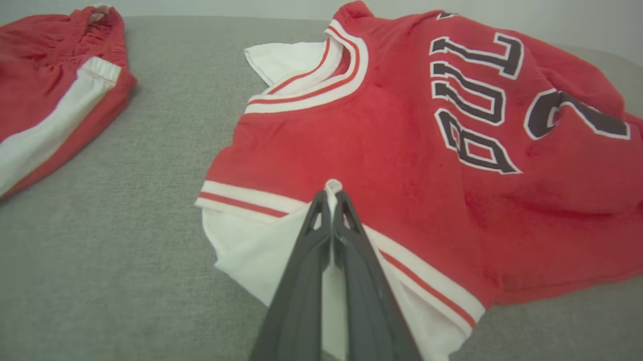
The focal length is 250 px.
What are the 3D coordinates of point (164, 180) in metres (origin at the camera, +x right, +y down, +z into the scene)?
(-0.098, -0.005, 0.149)

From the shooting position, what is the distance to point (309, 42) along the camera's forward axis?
0.269m

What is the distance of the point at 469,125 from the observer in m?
0.158

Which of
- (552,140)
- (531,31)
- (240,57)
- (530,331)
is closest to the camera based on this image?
(530,331)

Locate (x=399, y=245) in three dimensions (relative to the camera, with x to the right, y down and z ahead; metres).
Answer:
(0.039, 0.029, 0.125)

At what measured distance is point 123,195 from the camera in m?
0.141

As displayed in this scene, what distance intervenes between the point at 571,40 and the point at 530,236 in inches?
30.01

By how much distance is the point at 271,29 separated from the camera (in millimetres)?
289

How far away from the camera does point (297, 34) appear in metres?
0.283

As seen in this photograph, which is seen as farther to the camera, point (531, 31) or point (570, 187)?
point (531, 31)

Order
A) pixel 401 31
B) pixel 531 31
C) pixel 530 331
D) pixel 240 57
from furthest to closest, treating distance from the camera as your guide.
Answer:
1. pixel 531 31
2. pixel 240 57
3. pixel 401 31
4. pixel 530 331

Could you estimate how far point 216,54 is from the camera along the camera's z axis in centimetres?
23.6

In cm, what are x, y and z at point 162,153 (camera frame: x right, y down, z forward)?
(-10.7, -2.4, 15.9)

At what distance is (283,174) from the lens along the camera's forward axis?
0.148m

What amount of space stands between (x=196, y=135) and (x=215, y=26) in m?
0.197

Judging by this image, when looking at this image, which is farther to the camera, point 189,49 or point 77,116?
point 189,49

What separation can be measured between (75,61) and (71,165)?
0.075m

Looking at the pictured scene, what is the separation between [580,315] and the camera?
0.134 m

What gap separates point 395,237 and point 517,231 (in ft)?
0.273

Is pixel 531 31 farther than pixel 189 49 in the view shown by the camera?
Yes

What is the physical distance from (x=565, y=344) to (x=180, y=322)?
7.98 inches

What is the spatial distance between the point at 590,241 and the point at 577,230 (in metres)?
0.011

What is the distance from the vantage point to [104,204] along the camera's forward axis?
0.451ft
